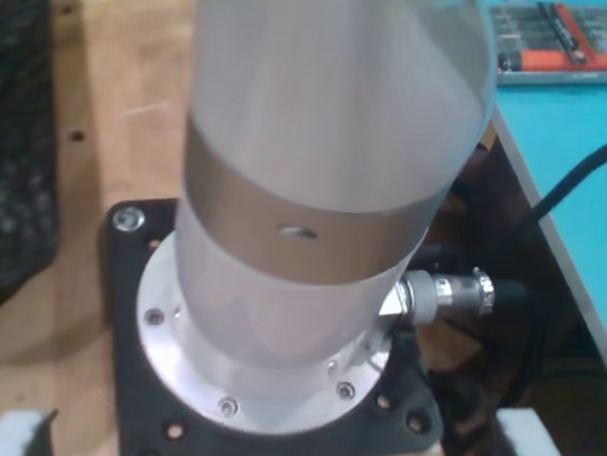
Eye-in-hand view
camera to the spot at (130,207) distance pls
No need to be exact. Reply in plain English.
Looks like 0.38 metres.
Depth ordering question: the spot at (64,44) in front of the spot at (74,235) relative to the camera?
No.
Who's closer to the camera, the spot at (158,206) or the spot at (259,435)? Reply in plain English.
the spot at (259,435)
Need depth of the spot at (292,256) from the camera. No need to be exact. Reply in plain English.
0.23 metres.
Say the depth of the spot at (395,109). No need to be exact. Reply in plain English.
That's 0.18 metres.
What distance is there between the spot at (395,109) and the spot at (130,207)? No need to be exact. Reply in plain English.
Approximately 0.23 metres.
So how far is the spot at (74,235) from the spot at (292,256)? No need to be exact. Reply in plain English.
I'd say 0.18 metres.
